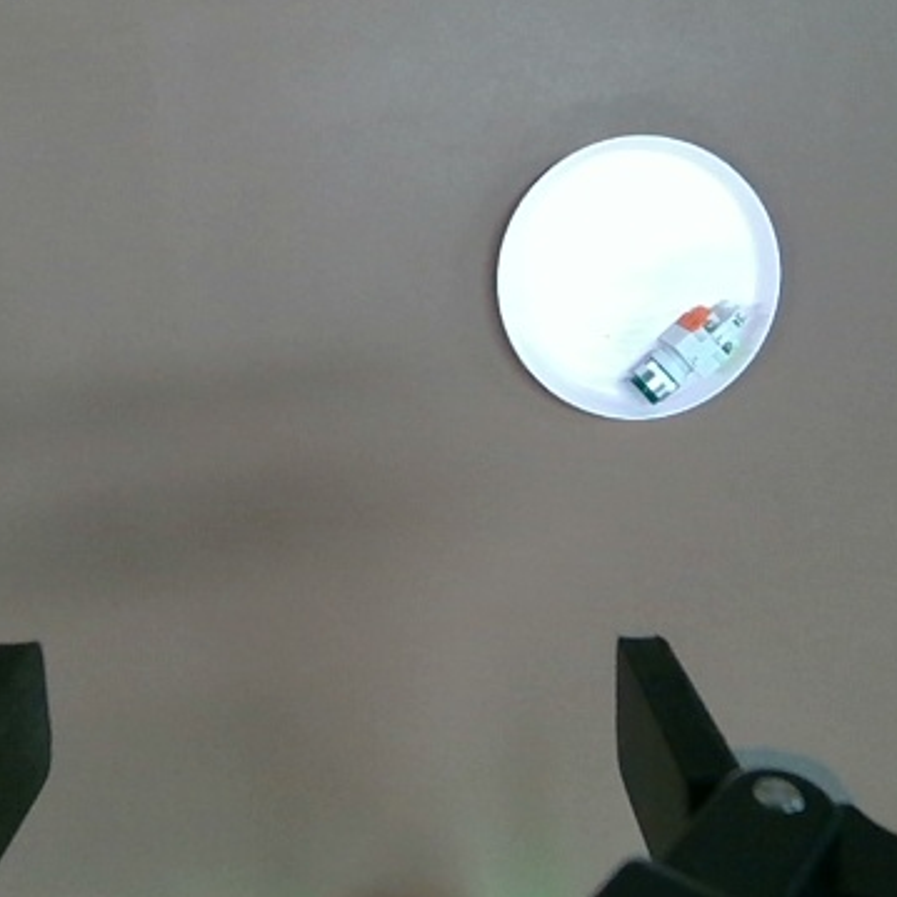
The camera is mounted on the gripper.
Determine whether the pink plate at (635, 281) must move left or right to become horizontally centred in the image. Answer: left
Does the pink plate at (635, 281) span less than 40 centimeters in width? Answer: yes
